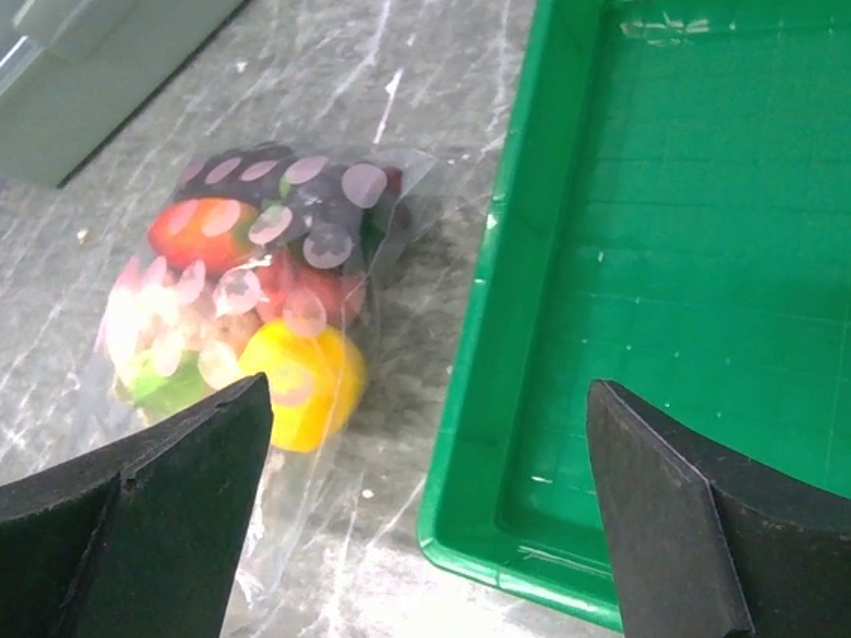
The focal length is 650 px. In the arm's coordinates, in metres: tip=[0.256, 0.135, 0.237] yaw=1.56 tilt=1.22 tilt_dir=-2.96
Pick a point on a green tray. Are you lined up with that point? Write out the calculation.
Green tray: pixel (781, 246)
Spot straight below the gripper: (647, 461)
Gap right in the image ≈ 0.078 m
Gap up in the image ≈ 0.106 m
Image right, in the arm's axes = (cos(yaw), sin(yaw)) = (cos(1.56), sin(1.56)) = (0.011, 1.000)
Image up, in the arm's axes = (-sin(yaw), cos(yaw)) = (-1.000, 0.011)
Move = gap right × image right + gap up × image up = 0.078 × (0.011, 1.000) + 0.106 × (-1.000, 0.011) = (-0.105, 0.079) m
Goal = tip + move = (0.256, 0.135) + (-0.105, 0.079) = (0.151, 0.214) m
Distance to move = √((-0.105)² + 0.079²) = 0.131 m
Lined up (within 0.02 m)? 0.131 ≥ 0.02, so no
